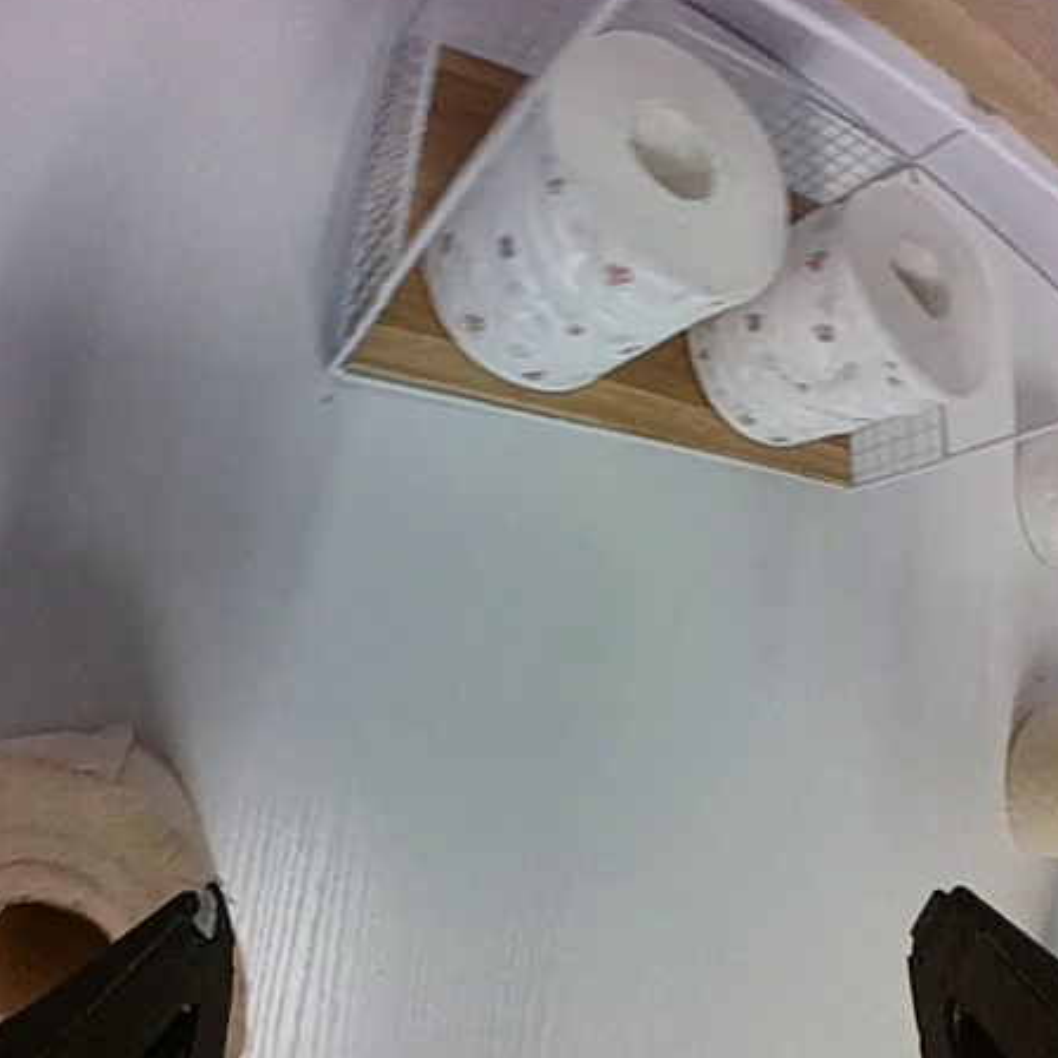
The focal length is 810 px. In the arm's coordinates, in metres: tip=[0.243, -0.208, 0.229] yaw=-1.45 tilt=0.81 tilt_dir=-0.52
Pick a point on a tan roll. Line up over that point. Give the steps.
Tan roll: pixel (27, 851)
Spot straight below the gripper: (257, 763)
Offset right in the image ≈ -0.078 m
Offset up in the image ≈ -0.013 m
Image right, in the arm's axes = (cos(yaw), sin(yaw)) = (cos(-1.45), sin(-1.45)) = (0.121, -0.993)
Image up, in the arm's axes = (-sin(yaw), cos(yaw)) = (0.993, 0.121)
Move = offset right · image right + offset up · image up = -0.078 · (0.121, -0.993) + (-0.013) · (0.993, 0.121) = (-0.022, 0.076) m
Goal = tip + move = (0.243, -0.208) + (-0.022, 0.076) = (0.221, -0.132) m
Length of the move = √((-0.022)² + 0.076²) = 0.079 m
Lined up to begin with (within 0.02 m)? 0.079 ≥ 0.02, so no
